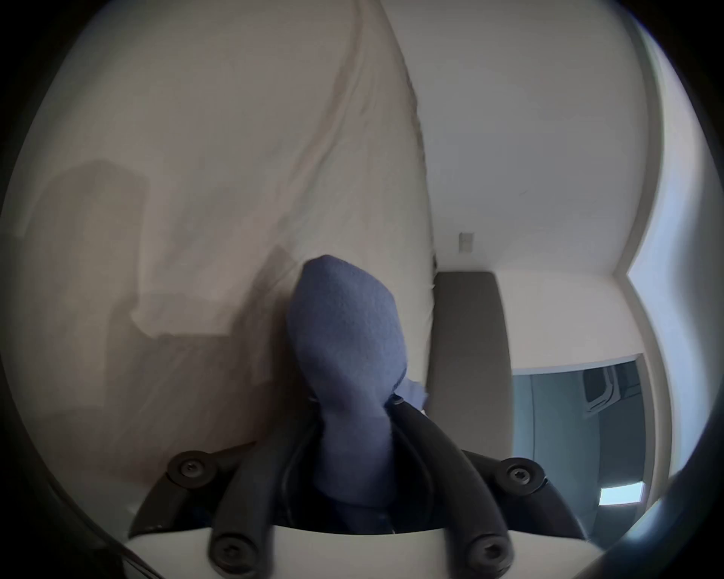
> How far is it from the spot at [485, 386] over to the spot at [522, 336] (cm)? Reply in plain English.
Around 48.4 centimetres, point to point.
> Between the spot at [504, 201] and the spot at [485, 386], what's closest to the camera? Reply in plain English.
Pretty sure it's the spot at [485, 386].
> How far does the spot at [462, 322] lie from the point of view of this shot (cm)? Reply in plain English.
Maybe 128.9 centimetres.
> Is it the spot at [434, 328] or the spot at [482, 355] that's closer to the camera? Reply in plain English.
The spot at [482, 355] sits closer.
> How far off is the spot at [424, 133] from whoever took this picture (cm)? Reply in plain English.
I'd estimate 101.3 centimetres.
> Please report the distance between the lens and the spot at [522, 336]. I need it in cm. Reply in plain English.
That's 113.5 centimetres.
